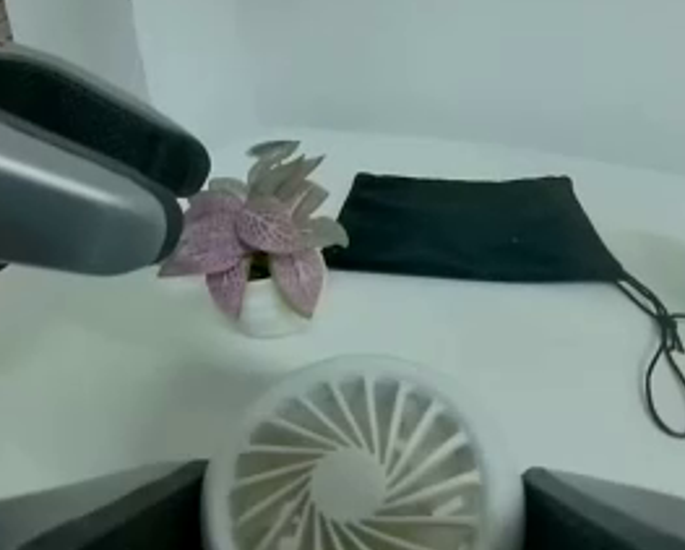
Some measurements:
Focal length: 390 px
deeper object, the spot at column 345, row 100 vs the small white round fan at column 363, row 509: spot at column 345, row 100
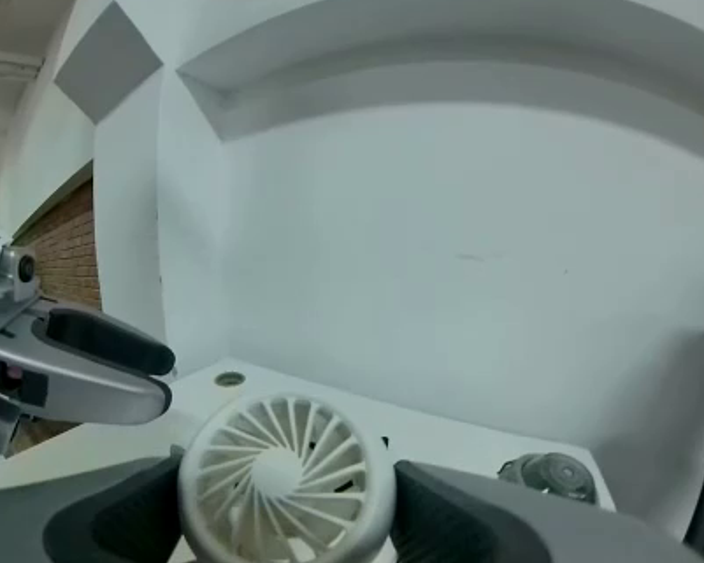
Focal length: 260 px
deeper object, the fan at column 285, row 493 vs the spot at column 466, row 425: spot at column 466, row 425
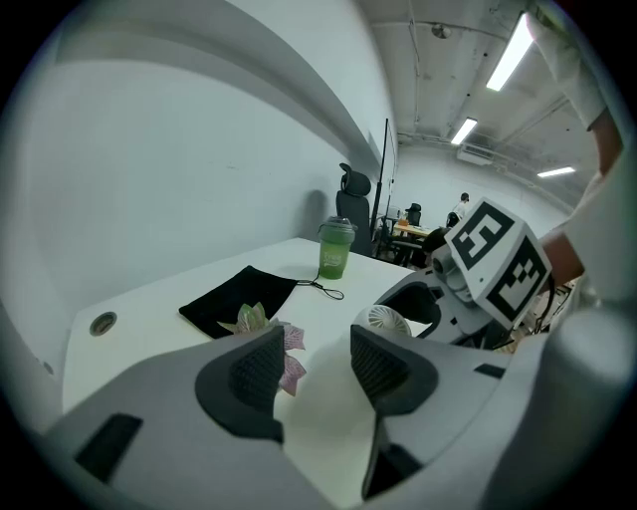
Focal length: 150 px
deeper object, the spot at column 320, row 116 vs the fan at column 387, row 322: spot at column 320, row 116
